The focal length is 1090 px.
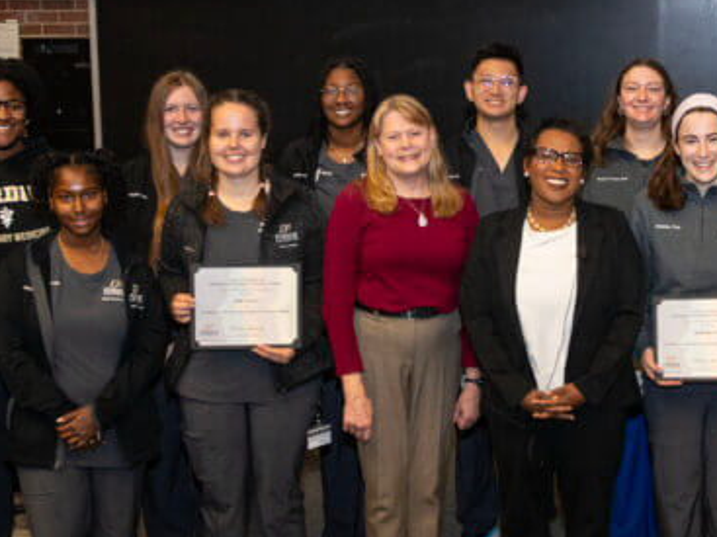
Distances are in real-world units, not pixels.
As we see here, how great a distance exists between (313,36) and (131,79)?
1.05 m

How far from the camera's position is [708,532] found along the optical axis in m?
3.13

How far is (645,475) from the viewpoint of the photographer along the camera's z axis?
385 centimetres

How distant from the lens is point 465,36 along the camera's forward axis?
5.32 m

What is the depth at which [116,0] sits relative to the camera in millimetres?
5911

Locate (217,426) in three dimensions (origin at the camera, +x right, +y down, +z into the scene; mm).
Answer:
(-397, 460, 3339)

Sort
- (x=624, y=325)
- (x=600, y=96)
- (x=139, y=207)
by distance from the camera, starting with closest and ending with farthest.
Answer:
(x=624, y=325)
(x=139, y=207)
(x=600, y=96)

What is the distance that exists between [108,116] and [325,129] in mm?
2304

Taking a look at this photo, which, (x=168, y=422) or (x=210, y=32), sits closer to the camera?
(x=168, y=422)

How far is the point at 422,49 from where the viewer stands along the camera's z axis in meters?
5.41

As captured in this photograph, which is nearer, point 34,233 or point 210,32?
point 34,233

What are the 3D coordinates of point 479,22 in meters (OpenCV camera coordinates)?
(0.60, -1.22, 5.30)

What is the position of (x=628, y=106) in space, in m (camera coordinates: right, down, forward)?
(0.86, -0.52, 3.36)

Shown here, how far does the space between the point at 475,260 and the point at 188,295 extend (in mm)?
862

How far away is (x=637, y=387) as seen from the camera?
3126mm

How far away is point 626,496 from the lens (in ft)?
12.7

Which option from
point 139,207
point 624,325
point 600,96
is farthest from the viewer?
point 600,96

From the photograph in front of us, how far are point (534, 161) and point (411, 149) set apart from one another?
1.18 feet

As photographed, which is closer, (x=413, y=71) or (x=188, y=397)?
(x=188, y=397)

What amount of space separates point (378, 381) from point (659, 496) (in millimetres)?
896

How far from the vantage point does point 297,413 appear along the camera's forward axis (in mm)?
3355

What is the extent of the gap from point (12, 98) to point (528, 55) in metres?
2.48

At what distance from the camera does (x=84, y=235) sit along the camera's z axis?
10.5 feet
